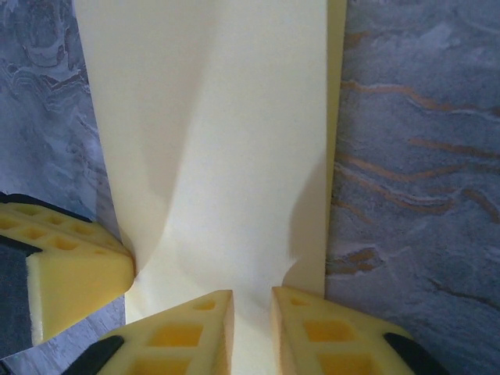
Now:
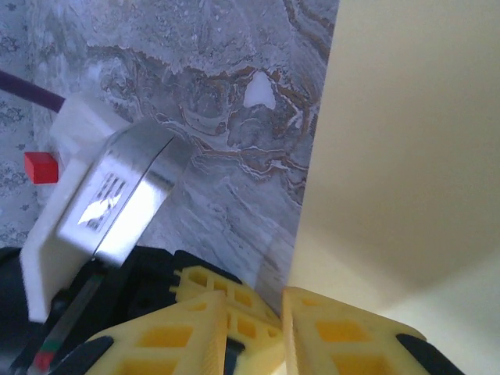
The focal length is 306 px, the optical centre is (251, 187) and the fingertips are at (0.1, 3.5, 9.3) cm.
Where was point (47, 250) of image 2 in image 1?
out of view
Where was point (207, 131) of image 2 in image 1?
[50, 63]
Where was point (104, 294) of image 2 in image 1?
out of view
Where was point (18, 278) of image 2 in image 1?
out of view
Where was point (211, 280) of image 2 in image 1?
[46, 214]
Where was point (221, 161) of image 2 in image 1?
[67, 91]
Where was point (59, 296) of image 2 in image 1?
out of view
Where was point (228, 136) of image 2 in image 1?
[68, 59]
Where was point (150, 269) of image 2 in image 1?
out of view
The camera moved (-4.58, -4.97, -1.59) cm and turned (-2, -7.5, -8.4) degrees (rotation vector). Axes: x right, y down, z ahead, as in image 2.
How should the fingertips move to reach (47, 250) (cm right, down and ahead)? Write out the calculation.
In image 1: out of view, so can't triangulate
Depth ≈ 10.4 cm
Right of the camera = (x − centre x) × depth / focal length = (47 − 251) × 10.4 / 306 = -6.9 cm
Down from the camera = (y − centre y) × depth / focal length = (250 − 187) × 10.4 / 306 = 2.1 cm
Offset = (right, down, depth) − fingertips = (-6.9, 2.1, 10.4) − (0.1, 3.5, 9.3) = (-7.0, -1.4, 1.1) cm
If I closed now, would that point be between the fingertips? no
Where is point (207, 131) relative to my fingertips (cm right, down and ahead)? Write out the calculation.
In image 1: (50, 63)
Lens distortion: small
With the camera's turn undone = (50, 63) rotated by (2, 7.5, 8.4) degrees = (120, 36)
Disparity in y = 36 − 131 = -95 px
Pixels from centre = 36 − 187 = -151 px
Depth = (focal length × move down − pixels from centre × move ahead) / disparity = (306 × (-4.97) − (-151) × (-1.59)) / (-95) = (-1520.82 − 240.09) / (-95) = -1760.91 / (-95) = 18.5 cm
Right of the camera = (x − centre x) × depth / focal length = (207 − 251) × 18.5 / 306 = -2.7 cm
Down from the camera = (y − centre y) × depth / focal length = (131 − 187) × 18.5 / 306 = -3.4 cm
Offset = (right, down, depth) − fingertips = (-2.7, -3.4, 18.5) − (0.1, 3.5, 9.3) = (-2.8, -6.9, 9.2) cm
If I closed now, would that point be between the fingertips? no
